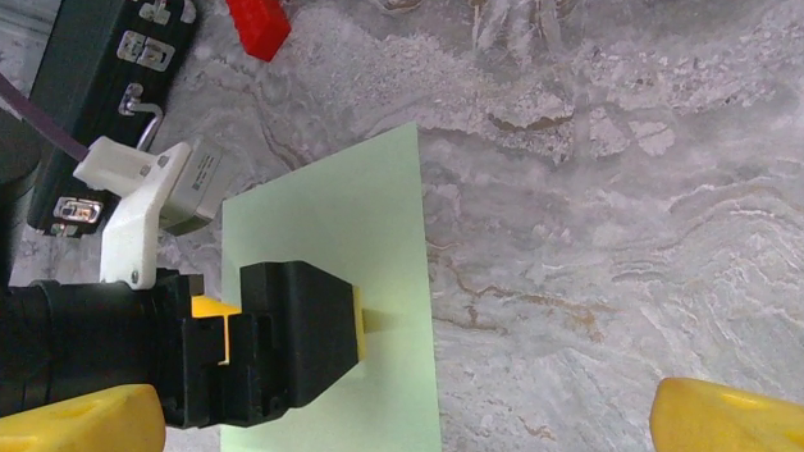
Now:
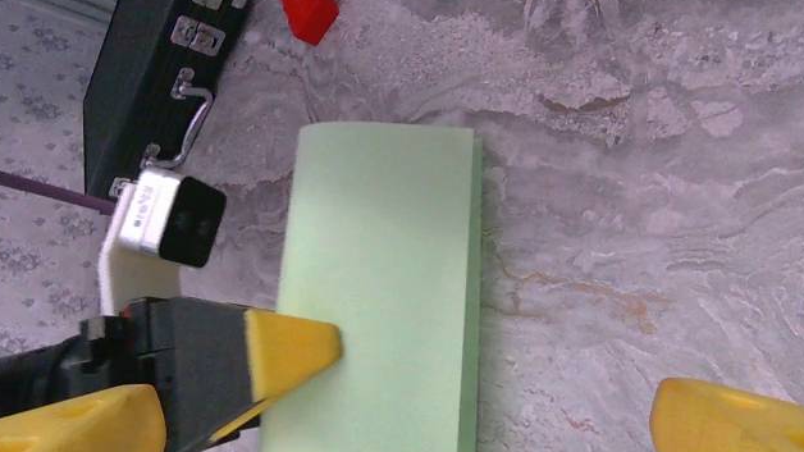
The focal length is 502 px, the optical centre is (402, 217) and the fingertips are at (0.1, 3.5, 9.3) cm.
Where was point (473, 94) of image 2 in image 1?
[425, 112]
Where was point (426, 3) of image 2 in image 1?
[378, 22]
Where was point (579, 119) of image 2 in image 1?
[527, 138]
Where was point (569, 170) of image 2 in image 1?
[519, 187]
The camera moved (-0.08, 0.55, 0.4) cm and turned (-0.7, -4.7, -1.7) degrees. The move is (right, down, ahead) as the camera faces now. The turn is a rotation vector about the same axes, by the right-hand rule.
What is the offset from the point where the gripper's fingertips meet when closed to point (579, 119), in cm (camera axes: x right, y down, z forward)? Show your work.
In image 1: (527, 138)
Lens distortion: small
With the camera's turn undone = (527, 138) rotated by (0.7, 4.7, 1.7) degrees = (575, 134)
Shift in y = 134 - 119 = 15 px
Pixels from centre = 134 - 217 = -83 px
Depth = (focal length * move down - pixels from centre * move ahead) / shift = (502 * 0.55 - (-83) * 0.4) / 15 = (276.1 - (-33.2)) / 15 = 309.3 / 15 = 20.6 cm
Right of the camera = (x - centre x) * depth / focal length = (579 - 402) * 20.6 / 502 = 7.3 cm
Down from the camera = (y - centre y) * depth / focal length = (119 - 217) * 20.6 / 502 = -4.0 cm
From the fingertips = (right, down, depth) - fingertips = (7.3, -4.0, 20.6) - (0.1, 3.5, 9.3) = (7.2, -7.5, 11.3) cm
Between the fingers? no
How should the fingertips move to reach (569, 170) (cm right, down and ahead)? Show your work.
In image 1: (519, 187)
Lens distortion: small
With the camera's turn undone = (519, 187) rotated by (0.7, 4.7, 1.7) degrees = (564, 184)
Shift in y = 184 - 170 = 14 px
Pixels from centre = 184 - 217 = -33 px
Depth = (focal length * move down - pixels from centre * move ahead) / shift = (502 * 0.55 - (-33) * 0.4) / 14 = (276.1 - (-13.2)) / 14 = 289.3 / 14 = 20.7 cm
Right of the camera = (x - centre x) * depth / focal length = (569 - 402) * 20.7 / 502 = 6.9 cm
Down from the camera = (y - centre y) * depth / focal length = (170 - 217) * 20.7 / 502 = -1.9 cm
From the fingertips = (right, down, depth) - fingertips = (6.9, -1.9, 20.7) - (0.1, 3.5, 9.3) = (6.8, -5.4, 11.4) cm
Between the fingers? no
